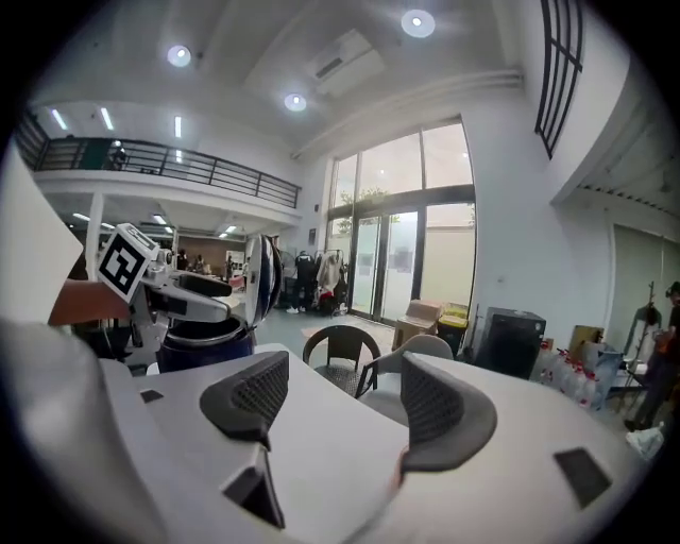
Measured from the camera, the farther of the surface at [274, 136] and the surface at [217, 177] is the surface at [274, 136].
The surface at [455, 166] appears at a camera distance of 2.54 m.
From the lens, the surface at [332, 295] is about 4.12 m away.
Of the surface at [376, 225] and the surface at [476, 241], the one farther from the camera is the surface at [376, 225].
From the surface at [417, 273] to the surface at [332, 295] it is 2.12 m.
